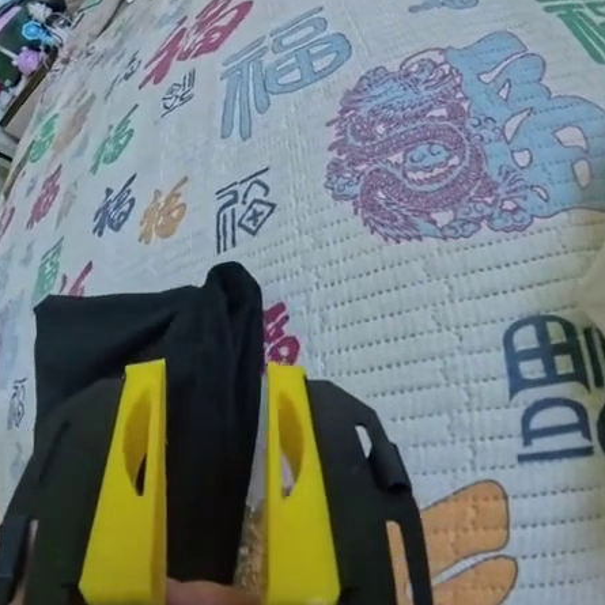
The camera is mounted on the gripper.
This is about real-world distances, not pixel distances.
The estimated distance from the spot at x=99, y=207 to the spot at x=431, y=90 is 0.38m.
Depth-wise, of the spot at x=275, y=279 and the spot at x=225, y=143, the nearer is the spot at x=275, y=279.
The depth of the spot at x=397, y=219 is 0.22m.
Looking through the camera, the spot at x=431, y=90 is about 0.25m away.
Measured from the camera, the spot at x=99, y=207 is 0.42m away.
The camera sees the spot at x=363, y=253 at a depth of 0.23m.
The distance between the lens and the spot at x=302, y=82 is 0.32m.
